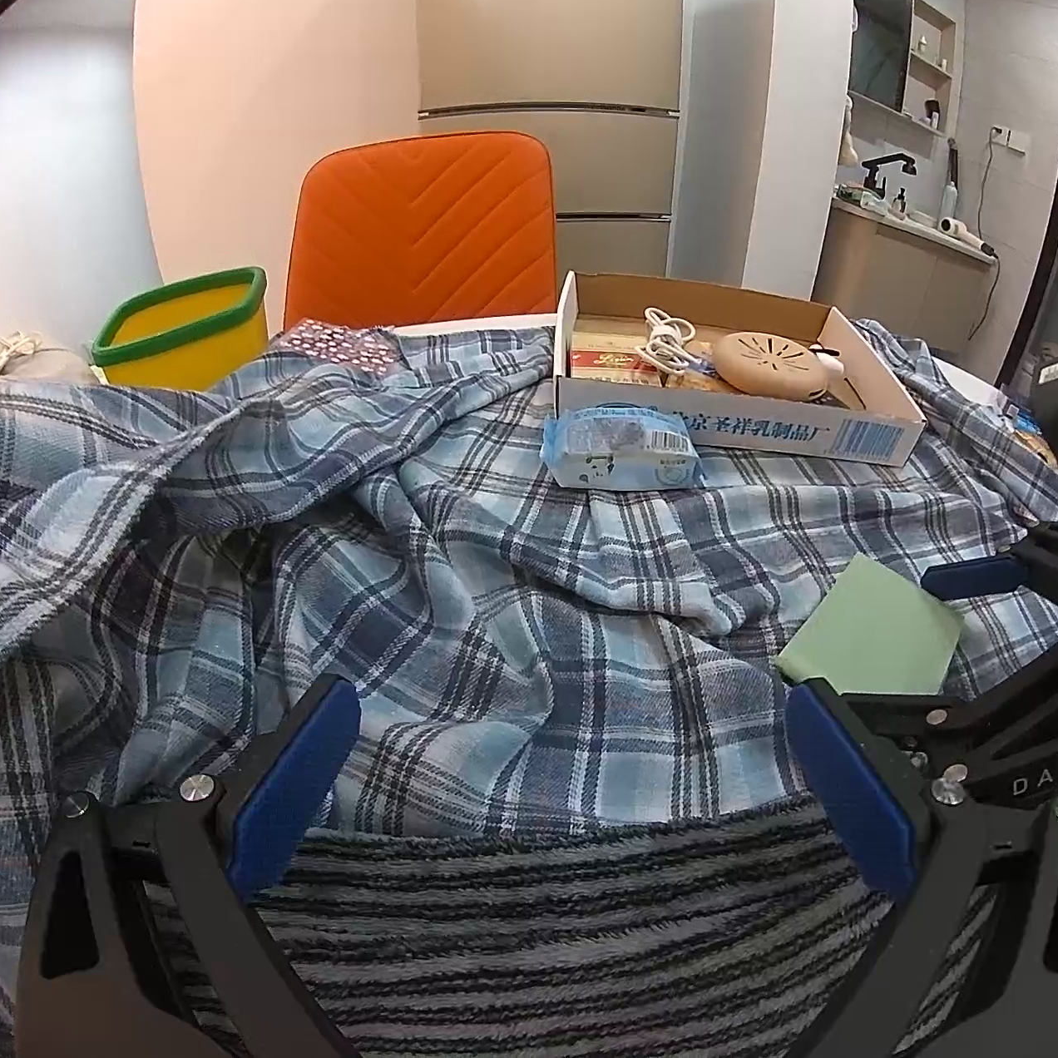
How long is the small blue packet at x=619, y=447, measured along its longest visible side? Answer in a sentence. The estimate for the length of the small blue packet at x=619, y=447 is 7.5 cm.
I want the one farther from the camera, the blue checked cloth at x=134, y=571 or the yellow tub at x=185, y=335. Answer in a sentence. When the blue checked cloth at x=134, y=571 and the yellow tub at x=185, y=335 are compared by camera distance, the farther is the yellow tub.
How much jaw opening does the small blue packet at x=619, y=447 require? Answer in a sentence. Edge to edge, the small blue packet at x=619, y=447 spans 4.2 cm.
